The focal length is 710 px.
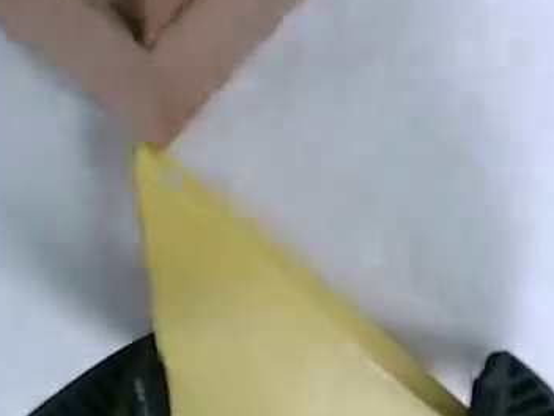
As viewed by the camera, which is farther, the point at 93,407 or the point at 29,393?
the point at 29,393

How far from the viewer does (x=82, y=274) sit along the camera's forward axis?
11.7 cm

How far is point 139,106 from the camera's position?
0.100 metres

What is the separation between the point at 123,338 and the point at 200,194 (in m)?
0.033

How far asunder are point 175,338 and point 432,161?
48mm

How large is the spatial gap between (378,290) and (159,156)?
0.139 feet

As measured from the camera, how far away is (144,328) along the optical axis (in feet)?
0.396

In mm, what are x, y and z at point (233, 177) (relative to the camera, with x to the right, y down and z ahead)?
(-7, -5, 110)

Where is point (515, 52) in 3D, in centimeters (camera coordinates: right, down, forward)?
(3.3, -2.1, 10.4)

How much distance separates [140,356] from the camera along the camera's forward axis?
113mm

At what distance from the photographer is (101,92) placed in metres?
0.099

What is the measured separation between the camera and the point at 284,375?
113 mm

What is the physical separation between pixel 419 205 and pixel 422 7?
0.029m

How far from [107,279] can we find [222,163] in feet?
0.094

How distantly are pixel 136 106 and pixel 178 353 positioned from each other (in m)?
0.040

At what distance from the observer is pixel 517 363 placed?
11.5cm

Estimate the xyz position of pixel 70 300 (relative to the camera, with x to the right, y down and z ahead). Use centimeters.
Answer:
(-3.5, 1.6, 11.9)

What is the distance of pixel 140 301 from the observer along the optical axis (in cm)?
11.9

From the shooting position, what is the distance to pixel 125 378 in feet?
0.359
